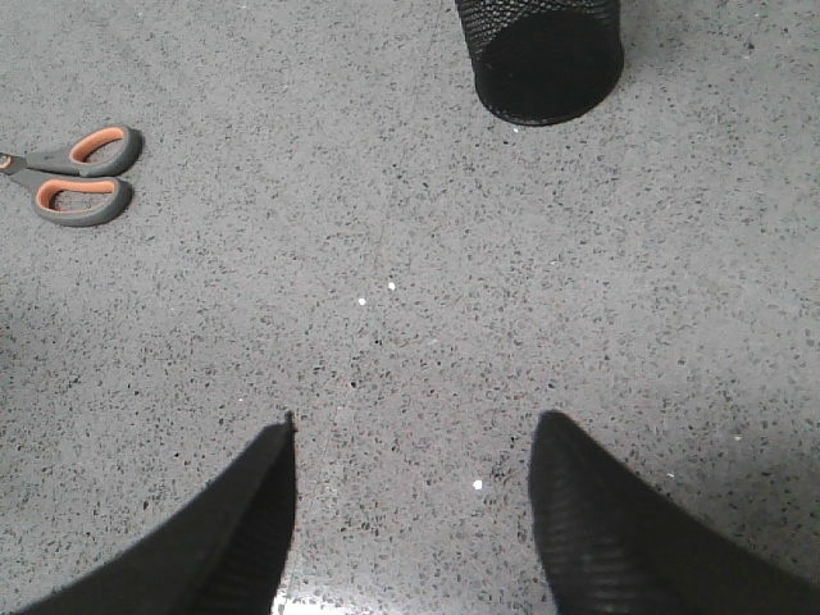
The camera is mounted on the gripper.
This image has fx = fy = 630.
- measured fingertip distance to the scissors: 433 millimeters
